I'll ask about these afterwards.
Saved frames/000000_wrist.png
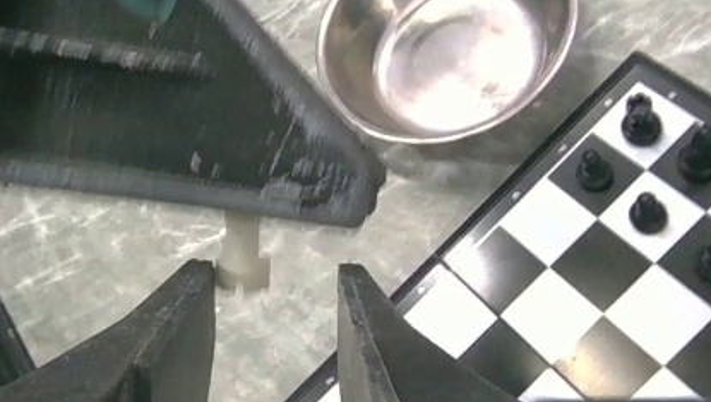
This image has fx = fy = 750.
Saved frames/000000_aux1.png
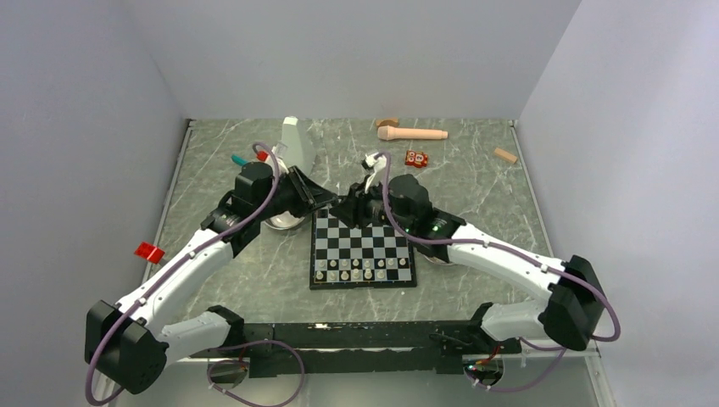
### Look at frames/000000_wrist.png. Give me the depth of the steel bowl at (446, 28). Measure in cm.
Roughly 43.4cm

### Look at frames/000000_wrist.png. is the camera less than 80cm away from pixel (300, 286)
Yes

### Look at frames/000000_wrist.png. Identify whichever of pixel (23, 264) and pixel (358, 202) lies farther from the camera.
Pixel (23, 264)

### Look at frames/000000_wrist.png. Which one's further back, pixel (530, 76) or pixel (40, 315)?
Pixel (40, 315)

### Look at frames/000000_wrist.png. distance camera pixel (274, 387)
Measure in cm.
Roughly 39.4cm

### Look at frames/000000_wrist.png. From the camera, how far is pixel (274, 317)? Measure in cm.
Roughly 41.0cm

